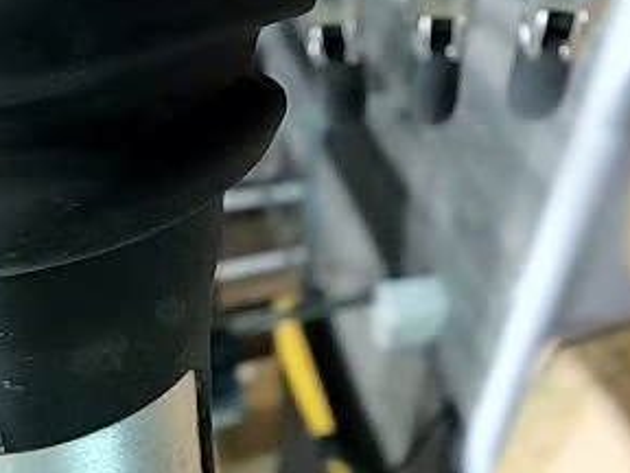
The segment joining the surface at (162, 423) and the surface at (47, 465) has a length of 1.1 cm.
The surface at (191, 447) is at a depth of 7.7 cm.
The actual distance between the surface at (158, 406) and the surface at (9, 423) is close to 1.4 cm.
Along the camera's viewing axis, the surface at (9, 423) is 6.3 cm out.
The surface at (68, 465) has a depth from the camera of 6.8 cm.
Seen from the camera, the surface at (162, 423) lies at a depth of 7.1 cm.
